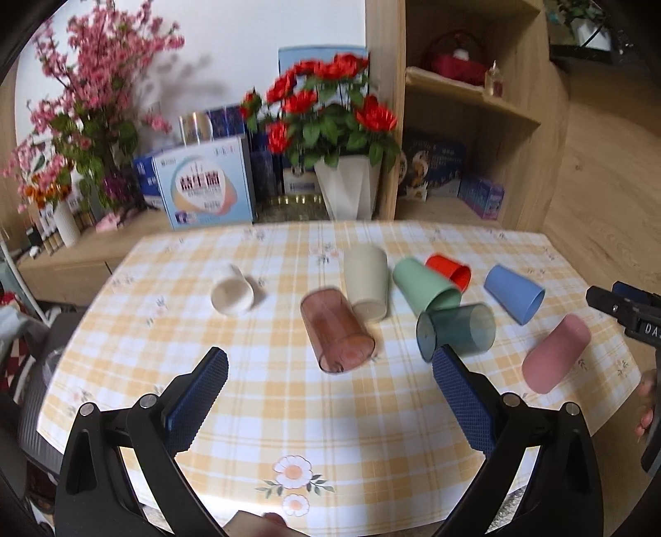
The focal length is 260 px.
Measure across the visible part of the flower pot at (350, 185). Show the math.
True span ≈ 13.7 cm
Edge pixels: (320, 187), (377, 187)
Span in pixels = 377 − 320 = 57 px
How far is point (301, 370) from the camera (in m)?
0.301
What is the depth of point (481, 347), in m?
0.273
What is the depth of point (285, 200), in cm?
78.6
